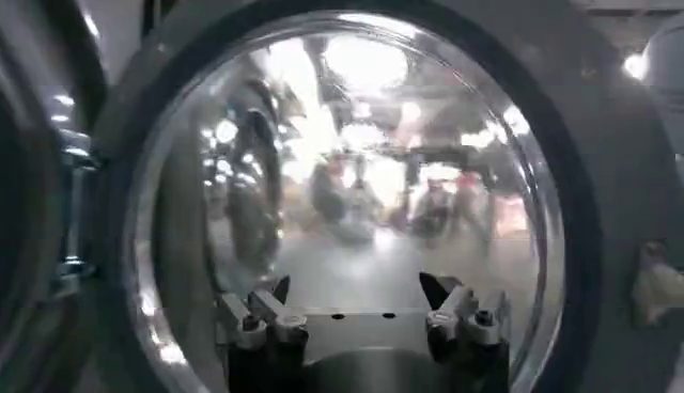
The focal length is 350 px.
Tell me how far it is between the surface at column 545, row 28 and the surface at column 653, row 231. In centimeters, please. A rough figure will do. approx. 13 cm
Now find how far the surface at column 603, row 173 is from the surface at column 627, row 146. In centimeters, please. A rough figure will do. approx. 2 cm
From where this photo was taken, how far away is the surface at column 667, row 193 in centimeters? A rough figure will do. approx. 19 cm
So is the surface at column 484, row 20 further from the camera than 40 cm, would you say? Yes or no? no
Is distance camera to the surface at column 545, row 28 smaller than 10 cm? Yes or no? no
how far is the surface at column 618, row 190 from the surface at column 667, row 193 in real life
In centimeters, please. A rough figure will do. approx. 2 cm
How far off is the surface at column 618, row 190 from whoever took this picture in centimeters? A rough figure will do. approx. 20 cm
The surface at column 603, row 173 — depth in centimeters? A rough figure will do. approx. 20 cm
